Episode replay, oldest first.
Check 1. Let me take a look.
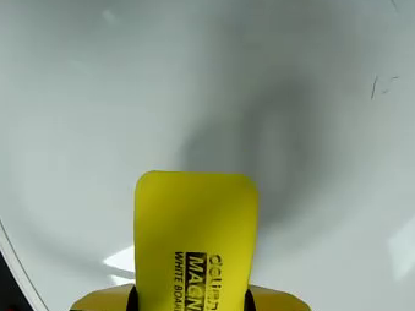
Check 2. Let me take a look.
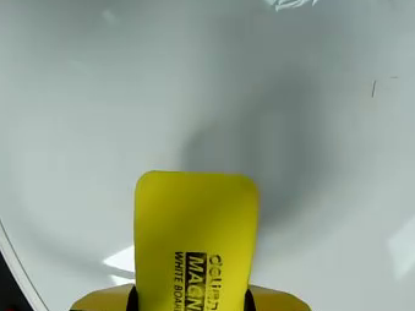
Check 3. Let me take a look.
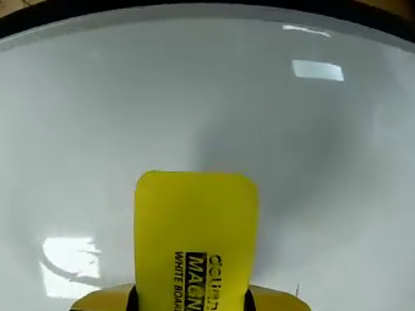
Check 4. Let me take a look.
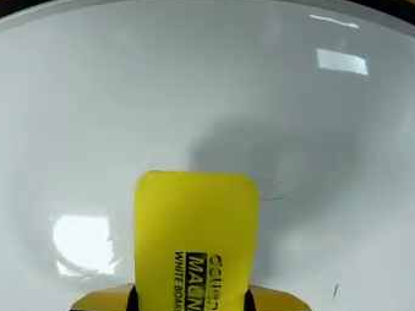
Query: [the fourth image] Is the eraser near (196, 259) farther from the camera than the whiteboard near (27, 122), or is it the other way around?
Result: The whiteboard.
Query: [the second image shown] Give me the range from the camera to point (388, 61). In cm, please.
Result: 18 centimetres.
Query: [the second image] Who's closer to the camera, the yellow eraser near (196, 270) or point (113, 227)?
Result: The yellow eraser near (196, 270).
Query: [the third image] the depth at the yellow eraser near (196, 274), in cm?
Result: 9 centimetres.
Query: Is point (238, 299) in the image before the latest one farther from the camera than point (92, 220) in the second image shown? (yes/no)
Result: No.
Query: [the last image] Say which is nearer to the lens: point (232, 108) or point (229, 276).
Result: Point (229, 276).
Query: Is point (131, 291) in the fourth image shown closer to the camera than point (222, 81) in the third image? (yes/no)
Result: Yes.
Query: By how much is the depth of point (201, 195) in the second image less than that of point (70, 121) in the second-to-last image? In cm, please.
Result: 8 centimetres.
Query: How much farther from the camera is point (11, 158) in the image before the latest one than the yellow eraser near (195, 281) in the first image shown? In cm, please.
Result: 7 centimetres.
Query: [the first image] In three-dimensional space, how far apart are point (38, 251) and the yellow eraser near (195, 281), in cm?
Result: 15 centimetres.
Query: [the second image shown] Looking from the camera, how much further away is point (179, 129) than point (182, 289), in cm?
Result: 8 centimetres.
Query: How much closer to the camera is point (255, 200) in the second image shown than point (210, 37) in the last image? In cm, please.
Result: 7 centimetres.
